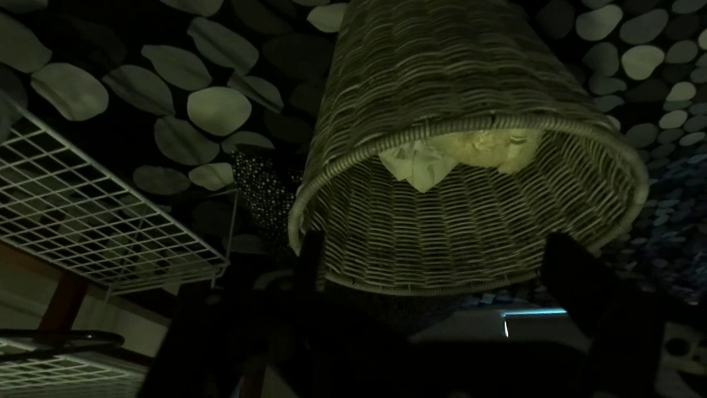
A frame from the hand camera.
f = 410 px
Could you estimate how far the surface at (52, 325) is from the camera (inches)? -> Roughly 32.1 in.
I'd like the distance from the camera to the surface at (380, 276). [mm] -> About 448 mm from the camera.
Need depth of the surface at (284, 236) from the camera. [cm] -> 65.8 cm or so.
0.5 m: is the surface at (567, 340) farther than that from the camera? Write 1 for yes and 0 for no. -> 1
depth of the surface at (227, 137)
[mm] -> Its depth is about 611 mm.
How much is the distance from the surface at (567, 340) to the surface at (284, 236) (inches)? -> I get 41.4 in.
